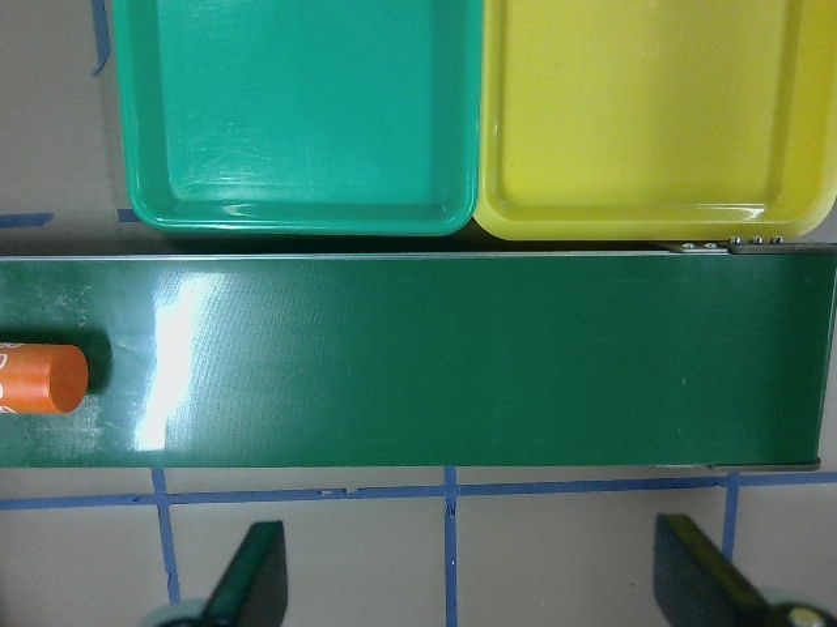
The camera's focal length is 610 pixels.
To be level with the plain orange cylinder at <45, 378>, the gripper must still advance 0.23 m.
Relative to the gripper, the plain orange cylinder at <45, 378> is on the left.
